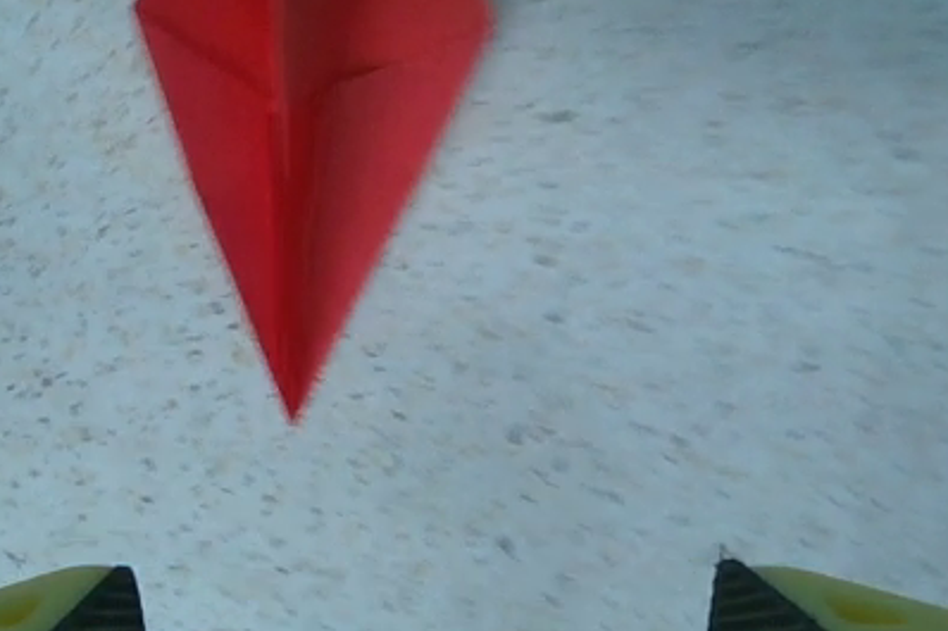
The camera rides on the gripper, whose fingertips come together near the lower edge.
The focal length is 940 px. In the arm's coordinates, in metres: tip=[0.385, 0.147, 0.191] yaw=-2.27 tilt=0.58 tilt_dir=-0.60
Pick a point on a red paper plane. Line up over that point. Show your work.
Red paper plane: at (313, 13)
Spot straight below the gripper: (470, 456)
Error right in the picture ≈ -0.042 m
Error up in the picture ≈ 0.127 m
Picture right, in the arm's axes = (cos(yaw), sin(yaw)) = (cos(-2.27), sin(-2.27)) = (-0.644, -0.765)
Picture up, in the arm's axes = (-sin(yaw), cos(yaw)) = (0.765, -0.644)
Move = error right * picture right + error up * picture up = -0.042 * (-0.644, -0.765) + 0.127 * (0.765, -0.644) = (0.124, -0.050) m
Target = tip + move = (0.385, 0.147) + (0.124, -0.050) = (0.509, 0.097) m
Length of the move = sqrt(0.124^2 + (-0.050)^2) = 0.134 m
Lined up before the move (within 0.02 m)? 0.134 >= 0.02, so no
